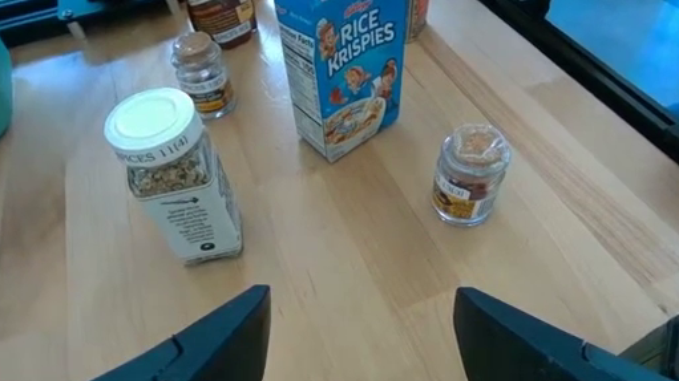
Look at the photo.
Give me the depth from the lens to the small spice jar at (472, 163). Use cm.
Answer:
Looks like 24.5 centimetres.
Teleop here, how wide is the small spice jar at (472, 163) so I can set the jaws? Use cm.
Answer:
3.9 centimetres wide.
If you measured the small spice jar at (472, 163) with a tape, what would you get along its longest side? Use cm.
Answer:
It measures roughly 6.5 centimetres.
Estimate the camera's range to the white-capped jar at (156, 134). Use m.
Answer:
The camera is 0.199 metres from the white-capped jar at (156, 134).
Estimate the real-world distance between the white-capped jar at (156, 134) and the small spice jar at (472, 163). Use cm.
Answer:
Straight line: 16.9 centimetres.
